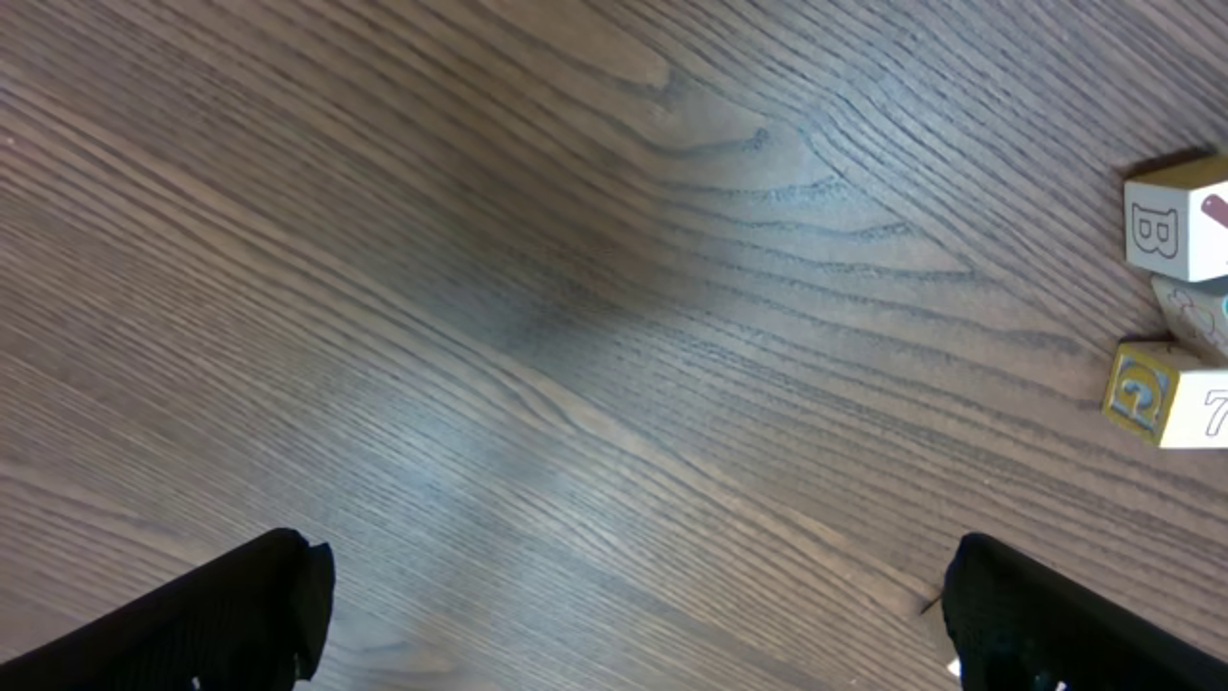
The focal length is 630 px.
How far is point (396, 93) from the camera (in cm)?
21.5
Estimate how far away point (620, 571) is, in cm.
28.5
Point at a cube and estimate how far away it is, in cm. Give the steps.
Location: (1175, 194)
Edges: (1176, 167), (1176, 277)
Size in the image = 277 − 167 = 110 px
Physical size ≈ 3.6 cm
Depth = focal length × physical size / size in the image = 630 × 3.6 / 110 = 20.6 cm
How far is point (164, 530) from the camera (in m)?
0.290
